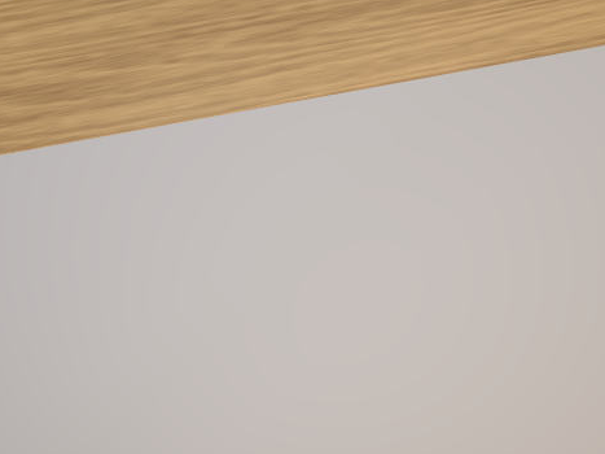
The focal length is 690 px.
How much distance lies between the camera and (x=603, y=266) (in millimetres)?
1230

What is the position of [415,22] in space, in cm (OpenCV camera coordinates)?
(5.4, -9.8, 32.6)

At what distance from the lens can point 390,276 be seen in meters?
1.217

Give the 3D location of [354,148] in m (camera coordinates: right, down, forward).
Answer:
(0.081, -0.122, 1.065)

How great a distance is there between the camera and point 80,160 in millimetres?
1053

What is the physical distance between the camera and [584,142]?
1.080 m

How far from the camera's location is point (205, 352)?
1.297 meters

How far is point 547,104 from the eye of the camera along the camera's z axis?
40.88 inches

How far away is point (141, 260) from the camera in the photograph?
3.829 ft

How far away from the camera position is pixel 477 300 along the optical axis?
1.260m

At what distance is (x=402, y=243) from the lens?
1.176m

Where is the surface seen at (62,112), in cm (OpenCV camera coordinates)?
(-11.9, -5.7, 34.4)
